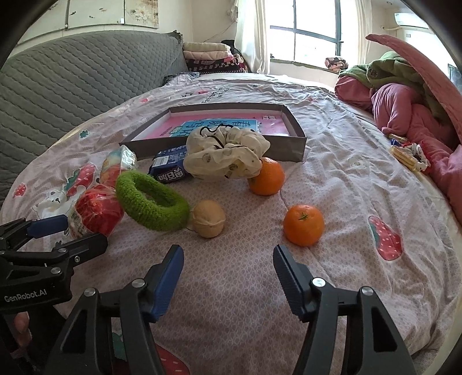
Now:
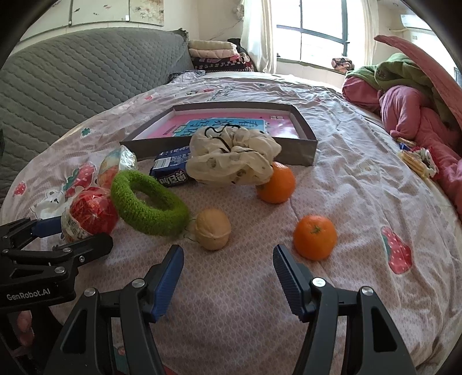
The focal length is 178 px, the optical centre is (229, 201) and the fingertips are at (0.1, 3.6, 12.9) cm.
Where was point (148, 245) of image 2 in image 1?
[150, 236]
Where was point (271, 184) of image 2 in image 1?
[261, 177]
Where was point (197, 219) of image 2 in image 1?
[194, 210]
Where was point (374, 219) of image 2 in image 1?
[361, 208]
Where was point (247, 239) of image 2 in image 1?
[241, 228]
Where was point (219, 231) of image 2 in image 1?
[215, 219]
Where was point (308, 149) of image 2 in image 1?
[297, 146]
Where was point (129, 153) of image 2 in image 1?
[129, 152]
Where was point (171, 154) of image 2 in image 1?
[169, 153]
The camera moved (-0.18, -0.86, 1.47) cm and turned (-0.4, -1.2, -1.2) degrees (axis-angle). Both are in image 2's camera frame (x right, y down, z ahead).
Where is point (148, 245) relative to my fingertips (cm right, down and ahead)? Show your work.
In image 1: (150, 236)
Lens distortion: too large to triangulate
Depth by eye ≈ 14.1 cm
Right of the camera ≈ -7.1 cm
Down from the camera ≈ 3.8 cm
From the fingertips = (right, down, depth) - fingertips = (-7.1, 3.8, 14.1) - (0.1, 3.6, 12.9) = (-7.2, 0.2, 1.2) cm
Between the fingers? no
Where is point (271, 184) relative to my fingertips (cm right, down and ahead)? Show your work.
In image 1: (261, 177)
Lens distortion: small
Without the rotation = (261, 177) rotated by (0.4, 1.2, 1.2) degrees = (265, 176)
Disparity in y = 176 - 184 = -8 px, too small to triangulate
Depth by eye ≈ 15.6 cm
Right of the camera ≈ 3.8 cm
Down from the camera ≈ -1.6 cm
From the fingertips = (right, down, depth) - fingertips = (3.8, -1.6, 15.6) - (0.1, 3.6, 12.9) = (3.7, -5.2, 2.7) cm
Between the fingers? no
